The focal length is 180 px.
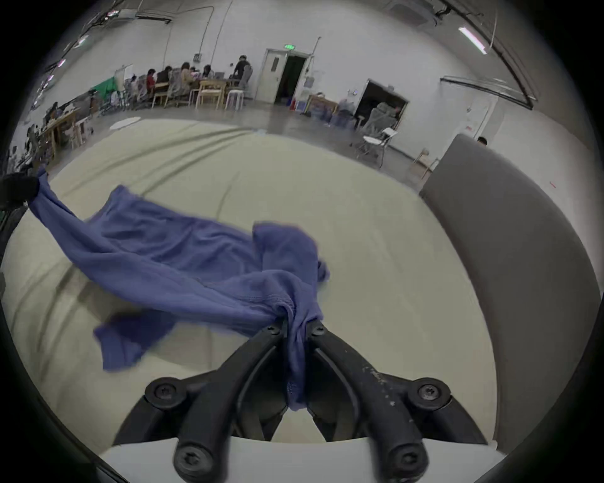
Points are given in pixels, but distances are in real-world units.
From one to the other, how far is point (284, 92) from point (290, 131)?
3765mm

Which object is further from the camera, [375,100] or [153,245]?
[375,100]

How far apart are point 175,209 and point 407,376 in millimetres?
576

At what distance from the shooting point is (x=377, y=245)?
0.448m

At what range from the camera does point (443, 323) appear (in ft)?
1.088

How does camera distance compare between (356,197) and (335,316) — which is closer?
(335,316)

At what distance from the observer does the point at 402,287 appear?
37.4cm

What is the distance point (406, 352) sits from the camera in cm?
26.3

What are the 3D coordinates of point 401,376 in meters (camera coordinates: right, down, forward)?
(0.179, 0.243, 0.227)

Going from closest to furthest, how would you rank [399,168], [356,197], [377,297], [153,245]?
1. [153,245]
2. [377,297]
3. [356,197]
4. [399,168]

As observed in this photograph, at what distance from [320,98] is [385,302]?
6231 millimetres

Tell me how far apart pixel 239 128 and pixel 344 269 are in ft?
2.882

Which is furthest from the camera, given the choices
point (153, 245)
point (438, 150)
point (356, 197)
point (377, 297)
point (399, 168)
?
point (438, 150)

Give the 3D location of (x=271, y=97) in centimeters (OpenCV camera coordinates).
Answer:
(-105.7, -501.7, 481.6)

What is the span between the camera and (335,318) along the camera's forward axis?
0.923ft

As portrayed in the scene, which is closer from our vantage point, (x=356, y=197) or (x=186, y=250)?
(x=186, y=250)

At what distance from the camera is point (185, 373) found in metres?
0.158

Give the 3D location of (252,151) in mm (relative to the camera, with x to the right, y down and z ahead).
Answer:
(-191, -349, 613)

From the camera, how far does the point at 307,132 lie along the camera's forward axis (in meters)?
3.176

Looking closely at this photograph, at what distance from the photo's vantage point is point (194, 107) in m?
2.956

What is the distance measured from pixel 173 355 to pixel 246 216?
29.9 centimetres

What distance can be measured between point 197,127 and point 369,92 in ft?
21.224

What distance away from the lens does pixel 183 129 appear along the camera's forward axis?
644 mm
